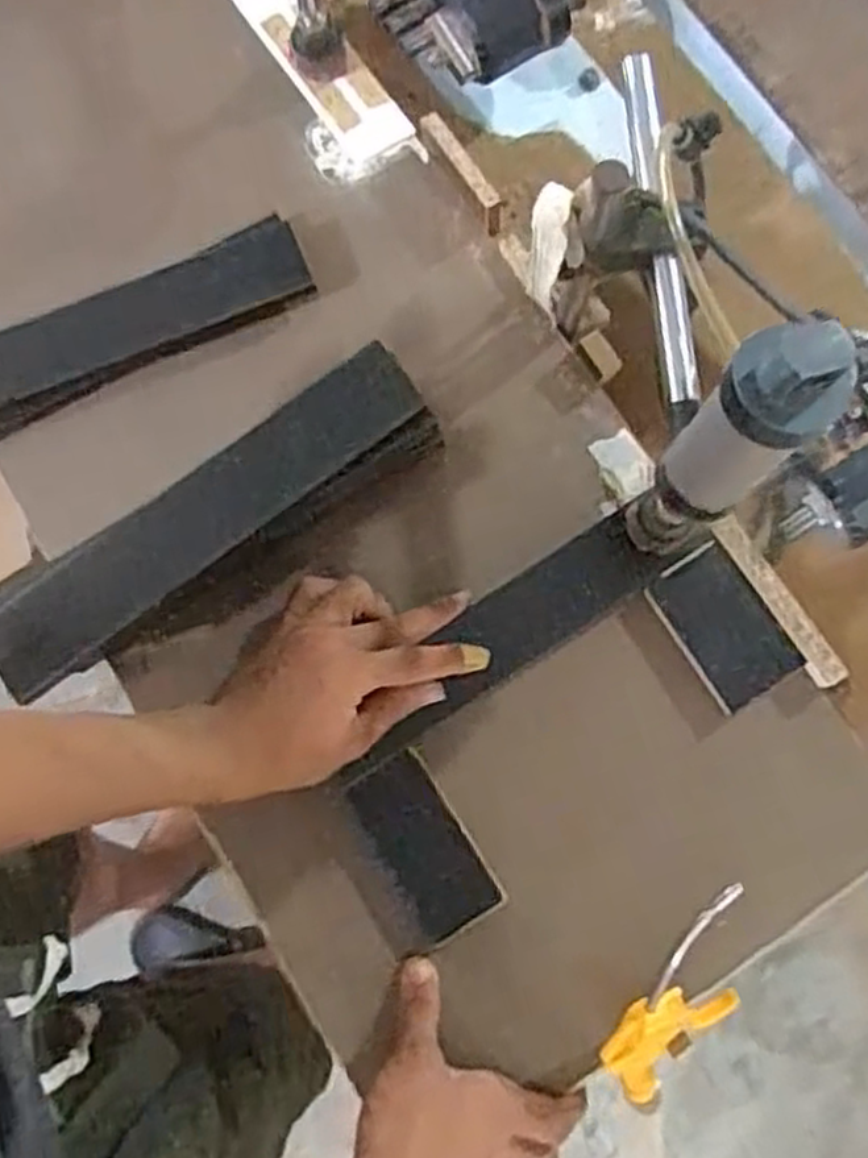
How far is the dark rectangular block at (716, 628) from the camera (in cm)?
64.1
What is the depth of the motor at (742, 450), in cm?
51.2
